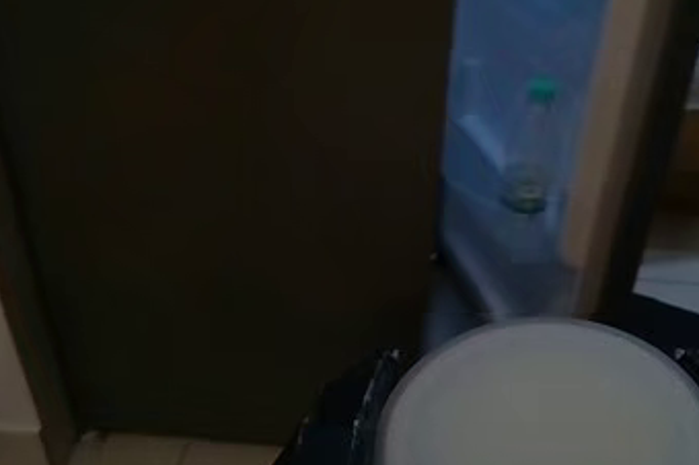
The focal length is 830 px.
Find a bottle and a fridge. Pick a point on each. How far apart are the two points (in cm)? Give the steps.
Bottle: at (529, 161), depth ≈ 113.1 cm
Fridge: at (611, 83), depth ≈ 91.8 cm
Gap in the image plane ≈ 9.4 cm
Depth gap = 113.1 - 91.8 = 21.3 cm
Distance = √(gap in the image plane² + depth gap²) = √(9.4² + 21.3²) = 23.3 cm
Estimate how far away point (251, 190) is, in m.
0.907
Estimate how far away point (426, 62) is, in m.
0.833
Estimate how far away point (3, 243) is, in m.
0.901
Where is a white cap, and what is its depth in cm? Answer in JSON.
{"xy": [552, 453], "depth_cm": 7.9}
